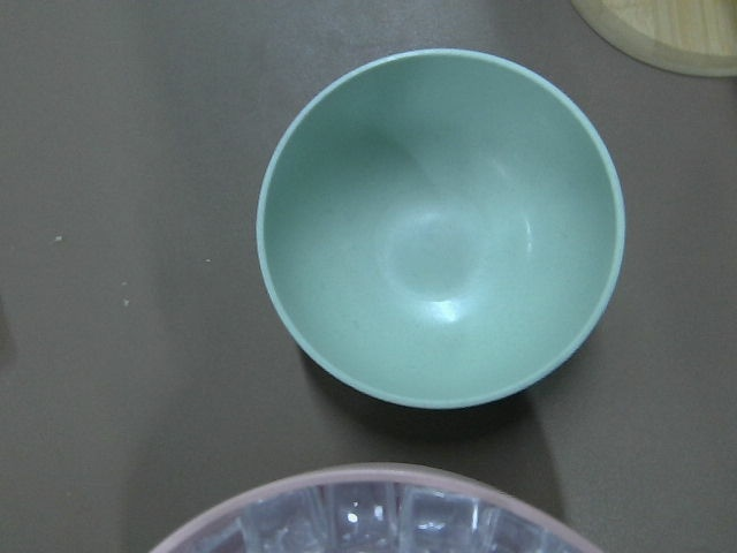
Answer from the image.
lens-to-green bowl at 438,225 distance: 25 cm.
the point at 302,244 ↔ the green bowl at 438,225 distance: 7 cm.
real distance the point at 413,149 to the point at 80,51: 19 cm.
the point at 413,149 depth estimate: 24 cm.
viewer distance to the point at 503,323: 23 cm.
relative depth the point at 101,38 wrt the point at 302,244: 6 cm.
the point at 80,51 range from camera: 28 cm.
the point at 128,385 z-depth: 26 cm.
